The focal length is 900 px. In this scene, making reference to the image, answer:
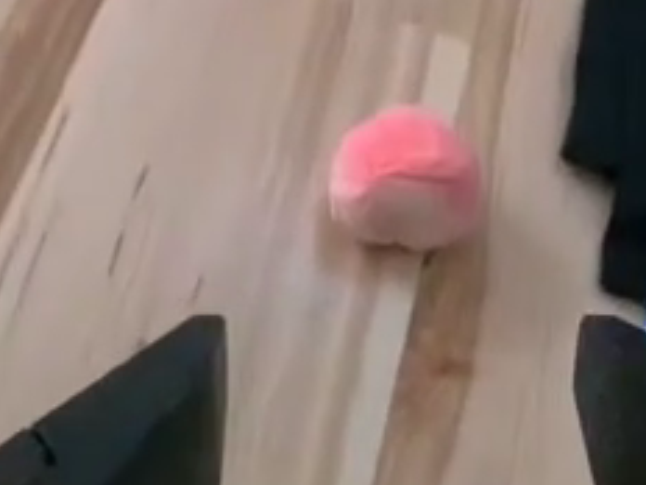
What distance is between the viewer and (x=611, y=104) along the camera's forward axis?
0.713 ft

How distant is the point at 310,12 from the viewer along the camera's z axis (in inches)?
8.76

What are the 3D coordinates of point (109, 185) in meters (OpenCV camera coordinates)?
(-0.046, -0.013, 0.198)

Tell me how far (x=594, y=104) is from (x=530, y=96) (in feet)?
0.054

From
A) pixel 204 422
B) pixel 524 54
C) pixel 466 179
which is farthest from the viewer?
pixel 524 54

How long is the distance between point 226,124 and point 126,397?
13.3 cm

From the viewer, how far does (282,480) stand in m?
0.183

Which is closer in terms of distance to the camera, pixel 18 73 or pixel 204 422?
pixel 204 422

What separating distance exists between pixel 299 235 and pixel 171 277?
0.097 ft

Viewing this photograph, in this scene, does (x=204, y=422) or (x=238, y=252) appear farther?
(x=238, y=252)

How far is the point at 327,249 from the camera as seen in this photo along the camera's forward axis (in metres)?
0.202

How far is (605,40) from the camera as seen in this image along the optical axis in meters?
0.226

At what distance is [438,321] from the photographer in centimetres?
20.0

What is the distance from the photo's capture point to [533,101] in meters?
0.225

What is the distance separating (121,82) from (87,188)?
27 millimetres

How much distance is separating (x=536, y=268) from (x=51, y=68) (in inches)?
4.73

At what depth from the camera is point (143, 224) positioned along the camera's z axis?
0.196m

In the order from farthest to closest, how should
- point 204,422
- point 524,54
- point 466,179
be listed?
point 524,54 > point 466,179 > point 204,422

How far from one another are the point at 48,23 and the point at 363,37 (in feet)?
0.246

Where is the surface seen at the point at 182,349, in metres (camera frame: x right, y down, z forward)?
(-0.014, 0.011, 0.093)

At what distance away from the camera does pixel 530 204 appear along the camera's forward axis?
0.705ft

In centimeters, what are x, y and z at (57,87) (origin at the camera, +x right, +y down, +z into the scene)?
(-6.0, -3.5, 20.3)

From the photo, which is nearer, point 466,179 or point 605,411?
point 605,411
